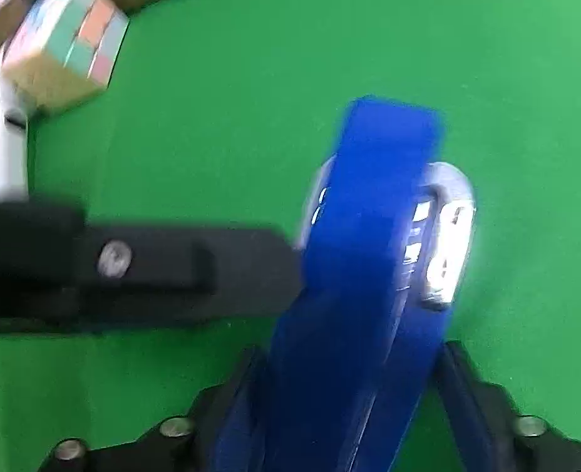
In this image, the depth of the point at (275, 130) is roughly 14.3 centimeters.
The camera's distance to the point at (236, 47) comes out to 16.0 centimeters.
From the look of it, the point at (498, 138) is 11.3 centimeters from the camera.
